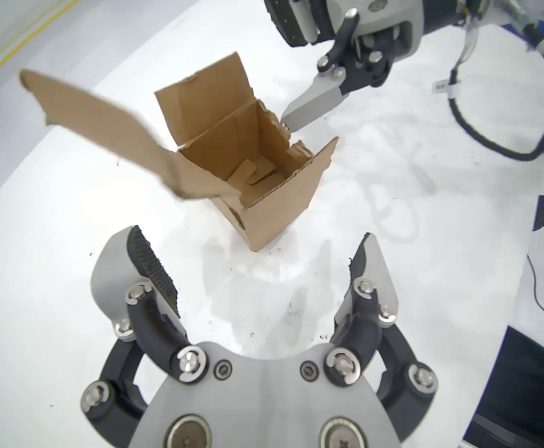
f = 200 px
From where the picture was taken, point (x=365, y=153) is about 9in away.
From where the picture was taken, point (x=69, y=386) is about 7in away.
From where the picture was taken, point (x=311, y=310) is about 8in away.
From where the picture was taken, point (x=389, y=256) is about 8in away.
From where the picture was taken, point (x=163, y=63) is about 11in away.
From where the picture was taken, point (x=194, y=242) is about 8in away.
